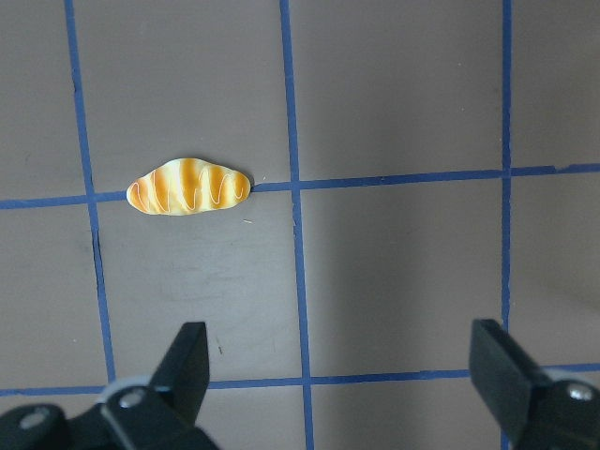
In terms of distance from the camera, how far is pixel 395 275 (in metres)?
0.50

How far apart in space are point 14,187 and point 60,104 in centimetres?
11.1

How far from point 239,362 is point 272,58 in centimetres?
34.9

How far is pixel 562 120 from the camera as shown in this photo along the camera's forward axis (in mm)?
474

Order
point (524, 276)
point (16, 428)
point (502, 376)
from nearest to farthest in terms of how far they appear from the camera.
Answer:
point (16, 428) < point (502, 376) < point (524, 276)

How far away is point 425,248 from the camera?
1.631 ft

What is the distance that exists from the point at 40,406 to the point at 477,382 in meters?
0.12

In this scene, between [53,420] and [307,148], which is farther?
[307,148]

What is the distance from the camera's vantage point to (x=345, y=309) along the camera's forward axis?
0.51m

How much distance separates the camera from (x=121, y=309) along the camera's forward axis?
516 mm

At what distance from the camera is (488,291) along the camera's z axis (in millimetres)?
502

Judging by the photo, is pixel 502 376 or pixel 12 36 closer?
pixel 502 376

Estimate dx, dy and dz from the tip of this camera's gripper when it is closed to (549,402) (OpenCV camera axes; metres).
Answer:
(0.043, 0.002, -0.061)

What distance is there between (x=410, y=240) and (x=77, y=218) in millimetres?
381

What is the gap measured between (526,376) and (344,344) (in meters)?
0.42

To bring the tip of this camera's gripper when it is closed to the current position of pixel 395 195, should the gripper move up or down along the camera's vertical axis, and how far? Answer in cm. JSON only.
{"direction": "up", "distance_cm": 7.0}

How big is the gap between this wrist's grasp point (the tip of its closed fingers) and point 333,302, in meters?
0.35

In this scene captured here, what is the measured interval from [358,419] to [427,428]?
0.272ft

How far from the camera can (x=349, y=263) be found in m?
0.50

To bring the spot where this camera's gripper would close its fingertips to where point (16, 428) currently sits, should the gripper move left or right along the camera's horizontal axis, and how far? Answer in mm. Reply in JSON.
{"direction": "left", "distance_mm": 70}

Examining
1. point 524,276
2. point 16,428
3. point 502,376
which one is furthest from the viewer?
point 524,276

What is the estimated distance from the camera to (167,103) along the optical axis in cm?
48.2

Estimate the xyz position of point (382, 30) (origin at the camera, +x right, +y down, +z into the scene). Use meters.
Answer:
(0.080, -0.205, 0.466)

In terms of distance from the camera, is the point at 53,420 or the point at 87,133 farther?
the point at 87,133

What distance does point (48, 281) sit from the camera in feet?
1.69

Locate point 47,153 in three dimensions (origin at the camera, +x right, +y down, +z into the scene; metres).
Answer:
(-0.293, -0.079, 0.493)

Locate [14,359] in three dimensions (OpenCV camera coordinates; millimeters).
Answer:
(-355, 165, 528)
